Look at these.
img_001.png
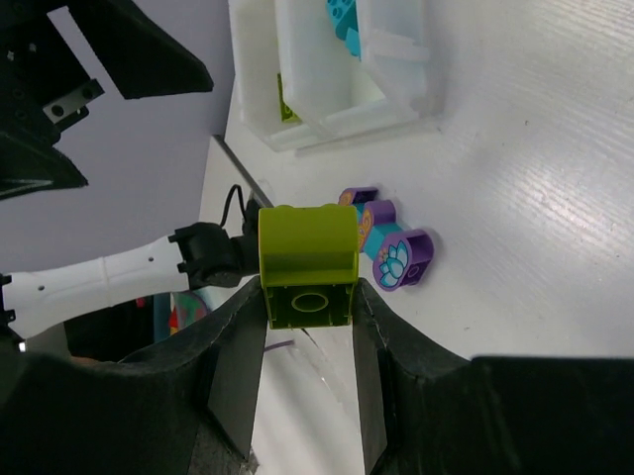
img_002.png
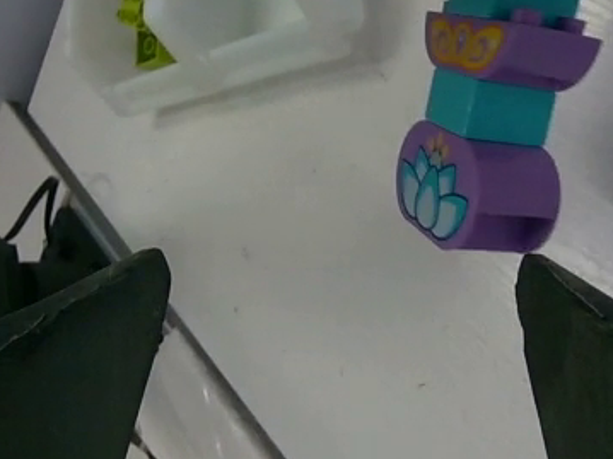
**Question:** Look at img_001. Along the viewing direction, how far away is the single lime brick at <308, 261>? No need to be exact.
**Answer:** About 12 cm.

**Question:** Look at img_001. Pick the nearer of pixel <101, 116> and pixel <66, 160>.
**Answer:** I'd say pixel <66, 160>.

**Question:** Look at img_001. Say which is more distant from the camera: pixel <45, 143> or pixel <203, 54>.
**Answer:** Pixel <203, 54> sits farther back.

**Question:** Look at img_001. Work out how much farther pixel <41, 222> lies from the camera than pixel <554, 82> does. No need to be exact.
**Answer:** Looks like 43 cm.

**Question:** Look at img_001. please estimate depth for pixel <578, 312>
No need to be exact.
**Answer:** It's about 27 cm away.

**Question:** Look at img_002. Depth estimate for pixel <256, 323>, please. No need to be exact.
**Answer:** Looks like 47 cm.

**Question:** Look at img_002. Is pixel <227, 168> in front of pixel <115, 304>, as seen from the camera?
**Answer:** no

